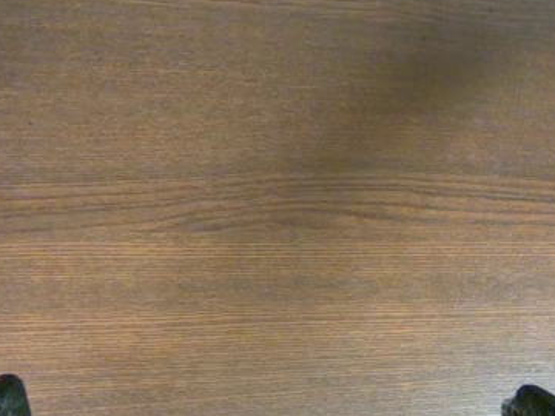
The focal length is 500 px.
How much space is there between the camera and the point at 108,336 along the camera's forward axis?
0.31 m

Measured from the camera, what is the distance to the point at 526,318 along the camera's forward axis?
1.203ft

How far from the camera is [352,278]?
350 millimetres

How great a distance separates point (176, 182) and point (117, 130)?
0.177ft

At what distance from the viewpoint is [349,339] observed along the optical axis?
0.34m

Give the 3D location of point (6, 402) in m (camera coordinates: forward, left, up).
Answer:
(0.084, 0.047, -0.034)

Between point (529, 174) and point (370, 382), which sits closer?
point (370, 382)

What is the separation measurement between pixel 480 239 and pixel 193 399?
9.31 inches

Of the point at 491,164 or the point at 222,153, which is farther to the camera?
the point at 491,164

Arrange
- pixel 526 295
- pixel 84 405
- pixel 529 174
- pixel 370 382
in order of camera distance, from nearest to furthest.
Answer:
pixel 84 405 < pixel 370 382 < pixel 526 295 < pixel 529 174

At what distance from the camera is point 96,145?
0.34 m

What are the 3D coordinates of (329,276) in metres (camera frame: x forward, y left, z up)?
(0.348, -0.036, -0.048)

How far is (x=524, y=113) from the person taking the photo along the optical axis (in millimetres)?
410

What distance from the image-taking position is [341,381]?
332 millimetres

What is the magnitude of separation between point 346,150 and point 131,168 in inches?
6.05

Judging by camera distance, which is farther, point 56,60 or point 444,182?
point 444,182

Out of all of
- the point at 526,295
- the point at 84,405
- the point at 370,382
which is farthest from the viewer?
the point at 526,295

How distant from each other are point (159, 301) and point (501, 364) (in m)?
0.25

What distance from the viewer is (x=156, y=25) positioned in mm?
370

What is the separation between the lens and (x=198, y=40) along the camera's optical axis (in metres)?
0.37

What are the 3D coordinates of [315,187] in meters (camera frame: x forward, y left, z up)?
(0.362, -0.027, 0.015)

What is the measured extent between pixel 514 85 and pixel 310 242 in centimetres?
22.1

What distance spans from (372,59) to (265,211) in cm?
15.1
